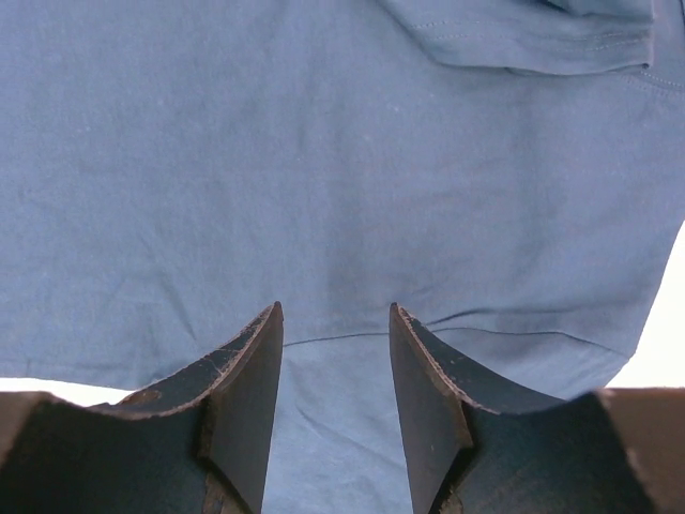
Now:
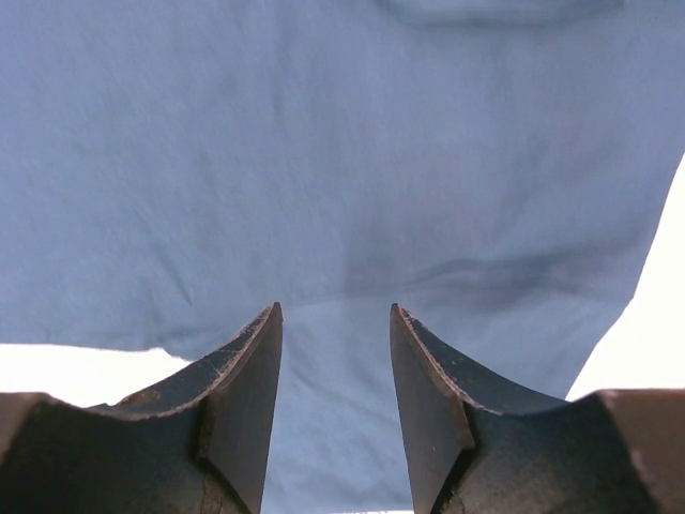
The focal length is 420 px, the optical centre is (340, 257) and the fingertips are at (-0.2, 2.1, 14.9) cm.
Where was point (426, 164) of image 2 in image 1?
[448, 207]
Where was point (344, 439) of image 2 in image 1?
[347, 482]
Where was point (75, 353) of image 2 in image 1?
[60, 386]
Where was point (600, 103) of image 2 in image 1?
[616, 161]
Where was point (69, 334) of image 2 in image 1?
[53, 363]
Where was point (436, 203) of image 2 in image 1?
[455, 247]
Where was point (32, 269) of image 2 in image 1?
[15, 289]
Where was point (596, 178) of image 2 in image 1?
[607, 234]
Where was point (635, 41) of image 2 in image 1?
[650, 104]
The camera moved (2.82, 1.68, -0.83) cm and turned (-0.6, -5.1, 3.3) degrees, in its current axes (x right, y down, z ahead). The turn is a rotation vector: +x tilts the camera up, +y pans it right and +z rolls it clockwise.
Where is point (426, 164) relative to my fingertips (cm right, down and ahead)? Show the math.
Match in image 1: (448, 207)
Lens distortion: small
With the camera's turn undone = (448, 207) rotated by (0.6, 5.1, -3.3) degrees = (486, 194)
Disparity in x = 486 − 426 = 60 px
Pixels from centre = 486 − 340 = 146 px
Depth = (focal length × move right − pixels from centre × move ahead) / disparity = (420 × 2.82 − 146 × (-0.83)) / 60 = (1184.4 − (-121.18)) / 60 = 1305.58 / 60 = 21.8 cm
Right of the camera = (x − centre x) × depth / focal length = (426 − 340) × 21.8 / 420 = 4.5 cm
Down from the camera = (y − centre y) × depth / focal length = (164 − 257) × 21.8 / 420 = -4.8 cm
Offset = (right, down, depth) − fingertips = (4.5, -4.8, 21.8) − (-0.2, 2.1, 14.9) = (4.7, -6.9, 6.9) cm
Is that point where the fingertips would close? no
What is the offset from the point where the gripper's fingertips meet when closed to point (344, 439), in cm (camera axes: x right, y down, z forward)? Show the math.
Match in image 1: (347, 482)
Lens distortion: small
With the camera's turn undone = (347, 482) rotated by (0.6, 5.1, -3.3) degrees = (397, 476)
Disparity in x = 397 − 344 = 53 px
Pixels from centre = 397 − 340 = 57 px
Depth = (focal length × move right − pixels from centre × move ahead) / disparity = (420 × 2.82 − 57 × (-0.83)) / 53 = (1184.4 − (-47.31)) / 53 = 1231.71 / 53 = 23.2 cm
Right of the camera = (x − centre x) × depth / focal length = (344 − 340) × 23.2 / 420 = 0.2 cm
Down from the camera = (y − centre y) × depth / focal length = (439 − 257) × 23.2 / 420 = 10.1 cm
Offset = (right, down, depth) − fingertips = (0.2, 10.1, 23.2) − (-0.2, 2.1, 14.9) = (0.4, 8.0, 8.3) cm
Is that point where the fingertips would close? no
